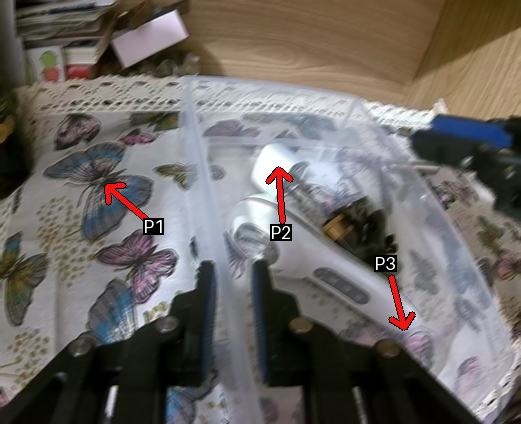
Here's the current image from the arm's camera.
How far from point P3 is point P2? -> 14.6 cm.
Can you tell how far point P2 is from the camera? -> 21.0 cm.
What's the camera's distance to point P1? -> 19.7 cm.
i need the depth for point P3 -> 16.3 cm.
